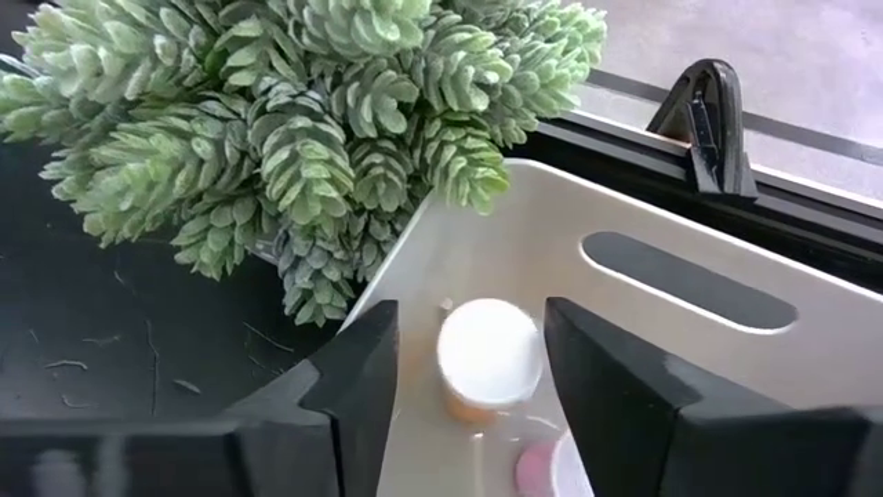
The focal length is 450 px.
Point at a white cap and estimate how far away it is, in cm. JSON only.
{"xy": [490, 354], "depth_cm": 10.2}
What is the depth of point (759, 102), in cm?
134.1
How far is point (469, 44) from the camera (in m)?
0.095
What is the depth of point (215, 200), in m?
0.104
